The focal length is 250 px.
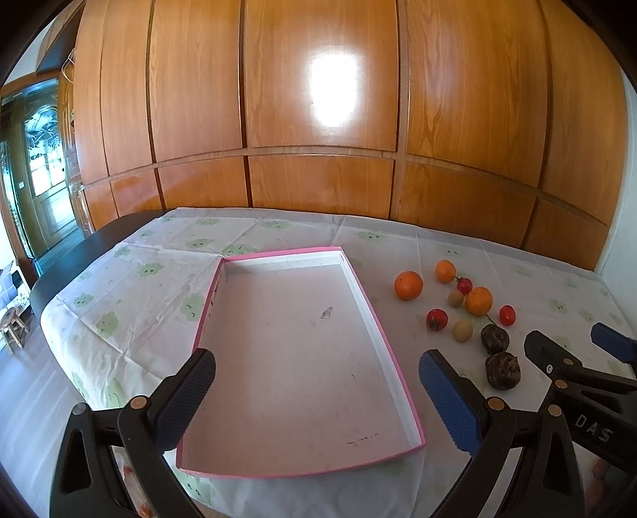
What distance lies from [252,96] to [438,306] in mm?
598

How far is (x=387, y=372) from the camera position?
0.21 m

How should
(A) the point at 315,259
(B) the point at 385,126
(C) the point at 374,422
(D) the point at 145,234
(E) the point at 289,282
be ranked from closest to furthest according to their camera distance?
(C) the point at 374,422 < (E) the point at 289,282 < (A) the point at 315,259 < (B) the point at 385,126 < (D) the point at 145,234

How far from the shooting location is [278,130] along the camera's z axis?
50.0cm

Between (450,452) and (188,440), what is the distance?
228 millimetres

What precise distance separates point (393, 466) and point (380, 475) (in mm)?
13

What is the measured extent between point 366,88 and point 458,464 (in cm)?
61.9

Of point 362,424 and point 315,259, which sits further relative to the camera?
point 315,259

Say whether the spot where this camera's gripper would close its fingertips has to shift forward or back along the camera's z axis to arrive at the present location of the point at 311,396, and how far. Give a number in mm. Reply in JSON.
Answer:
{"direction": "forward", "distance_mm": 73}

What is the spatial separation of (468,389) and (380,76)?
558mm

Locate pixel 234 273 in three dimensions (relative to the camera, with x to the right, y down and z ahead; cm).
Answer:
(-12.6, -0.7, 36.2)

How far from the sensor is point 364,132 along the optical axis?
0.46m

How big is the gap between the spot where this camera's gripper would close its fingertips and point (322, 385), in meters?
0.11

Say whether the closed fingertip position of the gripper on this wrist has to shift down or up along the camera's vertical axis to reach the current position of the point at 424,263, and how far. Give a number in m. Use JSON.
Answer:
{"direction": "up", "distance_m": 0.060}

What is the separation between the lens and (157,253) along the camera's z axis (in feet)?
1.44

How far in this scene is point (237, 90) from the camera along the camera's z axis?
0.45 m

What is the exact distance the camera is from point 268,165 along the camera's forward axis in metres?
0.56

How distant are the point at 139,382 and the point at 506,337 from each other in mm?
433

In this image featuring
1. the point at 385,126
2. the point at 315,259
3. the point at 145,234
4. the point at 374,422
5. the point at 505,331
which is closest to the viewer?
the point at 374,422

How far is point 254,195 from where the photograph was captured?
0.61 m

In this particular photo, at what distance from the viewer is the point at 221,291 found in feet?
1.05

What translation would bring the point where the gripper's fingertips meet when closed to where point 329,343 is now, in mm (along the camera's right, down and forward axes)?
(14, 35, 125)

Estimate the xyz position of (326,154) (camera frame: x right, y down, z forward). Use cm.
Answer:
(2.2, -28.4, 51.1)

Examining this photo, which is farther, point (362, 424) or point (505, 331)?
point (505, 331)

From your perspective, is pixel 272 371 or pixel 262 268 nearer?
pixel 272 371

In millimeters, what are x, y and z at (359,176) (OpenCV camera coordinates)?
(99, -231, 520)

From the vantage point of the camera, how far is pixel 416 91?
0.37m
